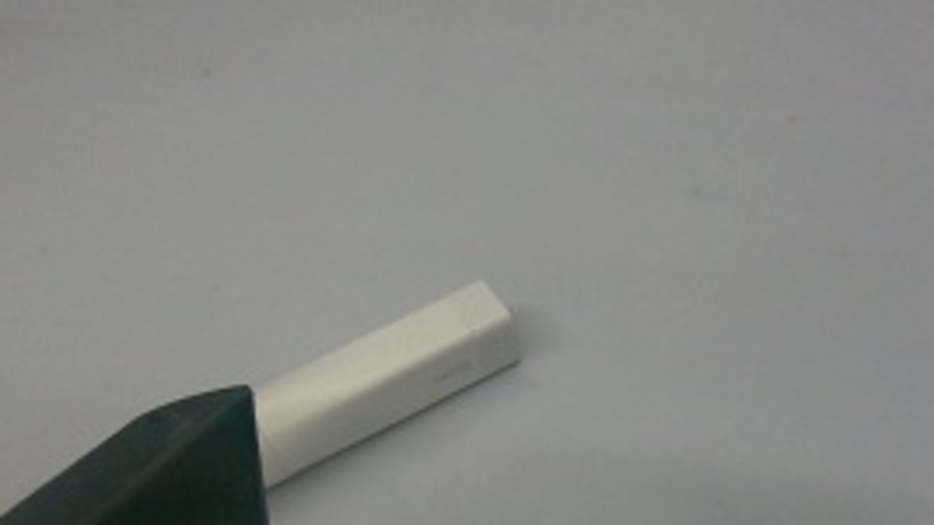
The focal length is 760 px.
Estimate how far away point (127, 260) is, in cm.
26.1
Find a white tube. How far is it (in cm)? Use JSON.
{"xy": [432, 355], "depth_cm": 19.6}
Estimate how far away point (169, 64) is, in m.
0.345
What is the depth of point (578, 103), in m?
0.289
